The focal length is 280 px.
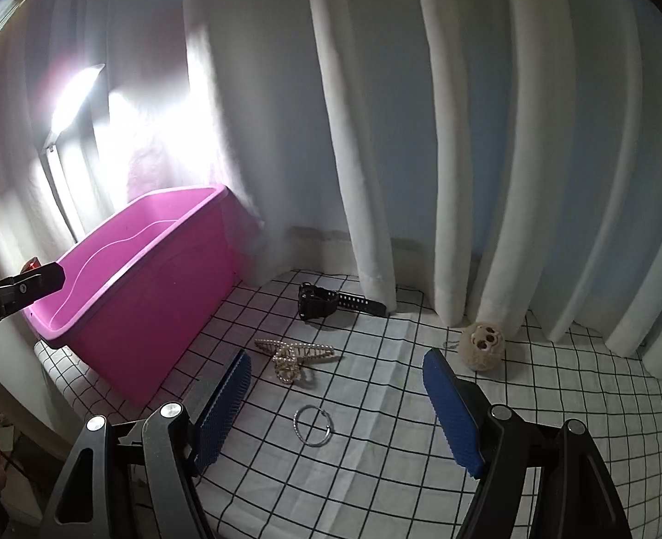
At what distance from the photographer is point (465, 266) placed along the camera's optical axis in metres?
0.342

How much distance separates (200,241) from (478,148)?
0.417 m

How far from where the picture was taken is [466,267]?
1.126 ft

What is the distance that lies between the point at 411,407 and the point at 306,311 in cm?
20.0

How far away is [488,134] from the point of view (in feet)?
0.973

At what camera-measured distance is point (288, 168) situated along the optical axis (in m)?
0.440

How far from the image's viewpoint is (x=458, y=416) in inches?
2.70

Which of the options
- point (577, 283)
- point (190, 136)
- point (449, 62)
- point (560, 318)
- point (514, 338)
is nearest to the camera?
point (449, 62)

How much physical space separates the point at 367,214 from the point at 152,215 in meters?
0.459

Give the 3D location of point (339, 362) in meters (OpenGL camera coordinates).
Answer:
(0.012, -0.126, -0.371)

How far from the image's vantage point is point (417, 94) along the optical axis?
25.9 cm

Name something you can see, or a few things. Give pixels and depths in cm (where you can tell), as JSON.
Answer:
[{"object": "silver ring", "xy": [313, 425]}, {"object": "beige skull ball", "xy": [482, 344], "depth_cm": 32.5}, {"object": "black watch", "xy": [319, 302], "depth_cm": 40.4}, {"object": "pink tub", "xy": [151, 304], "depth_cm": 31.5}]

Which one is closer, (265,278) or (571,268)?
(571,268)

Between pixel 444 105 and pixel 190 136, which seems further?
pixel 190 136

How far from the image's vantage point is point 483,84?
263mm

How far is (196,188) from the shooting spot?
45.5cm

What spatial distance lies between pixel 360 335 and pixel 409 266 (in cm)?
14.8

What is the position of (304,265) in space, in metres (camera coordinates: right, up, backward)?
(-0.050, 0.007, -0.545)
